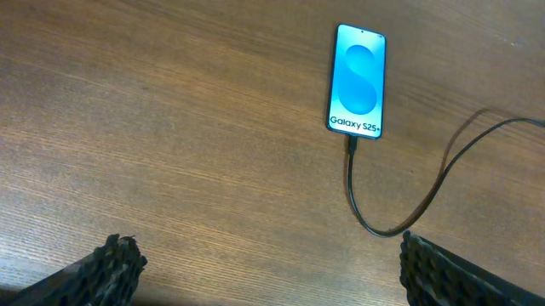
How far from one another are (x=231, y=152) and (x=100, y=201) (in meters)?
0.145

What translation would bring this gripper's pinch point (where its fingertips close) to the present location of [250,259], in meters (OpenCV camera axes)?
(-0.024, 0.083, 0.208)

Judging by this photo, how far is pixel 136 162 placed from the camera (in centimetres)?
29.8

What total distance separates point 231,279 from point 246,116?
0.184 meters

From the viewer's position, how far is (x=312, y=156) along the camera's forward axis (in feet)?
1.126

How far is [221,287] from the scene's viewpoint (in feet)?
0.957

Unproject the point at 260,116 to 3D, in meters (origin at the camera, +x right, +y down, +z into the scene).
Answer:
(-0.016, -0.045, 0.339)

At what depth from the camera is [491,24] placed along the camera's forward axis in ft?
1.513

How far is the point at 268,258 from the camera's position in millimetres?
308

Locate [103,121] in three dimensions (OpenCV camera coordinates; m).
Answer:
(-0.185, -0.035, 0.298)

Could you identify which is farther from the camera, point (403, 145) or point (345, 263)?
point (403, 145)

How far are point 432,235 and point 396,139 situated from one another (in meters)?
0.134

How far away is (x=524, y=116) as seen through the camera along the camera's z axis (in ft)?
1.430

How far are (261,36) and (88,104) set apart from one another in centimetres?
22.1

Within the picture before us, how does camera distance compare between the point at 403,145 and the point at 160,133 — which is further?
the point at 403,145

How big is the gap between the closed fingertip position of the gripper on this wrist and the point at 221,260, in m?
0.224

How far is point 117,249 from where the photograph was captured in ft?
0.271

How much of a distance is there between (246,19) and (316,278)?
0.335m

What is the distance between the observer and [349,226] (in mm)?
336

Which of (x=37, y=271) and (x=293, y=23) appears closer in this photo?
(x=37, y=271)

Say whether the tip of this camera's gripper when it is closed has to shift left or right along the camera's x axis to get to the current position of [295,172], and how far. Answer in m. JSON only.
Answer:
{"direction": "right", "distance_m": 0.028}

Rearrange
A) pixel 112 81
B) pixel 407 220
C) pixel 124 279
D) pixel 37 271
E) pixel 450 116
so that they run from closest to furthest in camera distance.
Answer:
pixel 124 279
pixel 37 271
pixel 112 81
pixel 407 220
pixel 450 116

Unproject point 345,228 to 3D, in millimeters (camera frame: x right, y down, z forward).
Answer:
(87, 90, 334)

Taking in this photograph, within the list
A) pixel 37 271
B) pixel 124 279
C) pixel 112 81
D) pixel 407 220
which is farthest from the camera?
pixel 407 220

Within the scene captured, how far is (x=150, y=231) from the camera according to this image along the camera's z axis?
0.287 m

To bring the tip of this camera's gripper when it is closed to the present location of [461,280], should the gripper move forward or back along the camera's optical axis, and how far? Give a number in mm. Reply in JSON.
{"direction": "back", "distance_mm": 27}

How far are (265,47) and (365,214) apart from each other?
0.819 ft
